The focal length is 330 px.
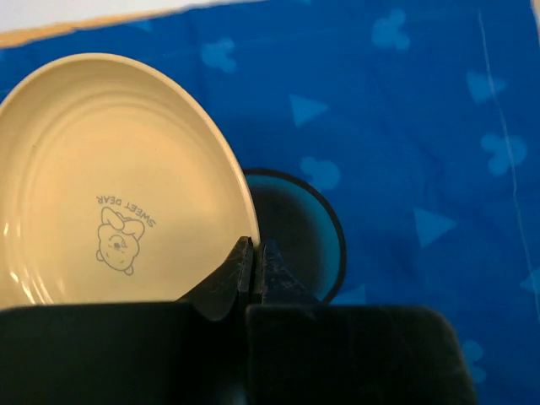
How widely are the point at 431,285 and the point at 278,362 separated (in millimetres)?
274

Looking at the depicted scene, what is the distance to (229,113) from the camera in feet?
0.968

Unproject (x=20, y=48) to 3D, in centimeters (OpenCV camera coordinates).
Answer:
(-24.8, -15.7, 32.2)

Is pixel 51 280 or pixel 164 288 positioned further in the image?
pixel 51 280

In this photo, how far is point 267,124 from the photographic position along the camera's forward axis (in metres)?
0.291

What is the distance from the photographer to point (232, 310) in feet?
0.228

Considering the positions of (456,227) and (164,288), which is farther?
(456,227)

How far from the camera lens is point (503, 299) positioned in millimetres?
262

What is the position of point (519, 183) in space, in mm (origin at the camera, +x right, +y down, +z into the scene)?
(204, -20, 269)

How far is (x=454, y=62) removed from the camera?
284 mm

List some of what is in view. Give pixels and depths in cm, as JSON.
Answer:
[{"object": "plate", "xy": [110, 186], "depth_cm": 17.3}]

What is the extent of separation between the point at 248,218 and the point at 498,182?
23.7 cm

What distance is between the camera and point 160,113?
159mm

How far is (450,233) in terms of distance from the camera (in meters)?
0.270

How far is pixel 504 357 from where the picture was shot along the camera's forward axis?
0.257 meters

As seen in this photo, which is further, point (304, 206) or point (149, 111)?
point (304, 206)

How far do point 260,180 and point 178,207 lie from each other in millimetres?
132
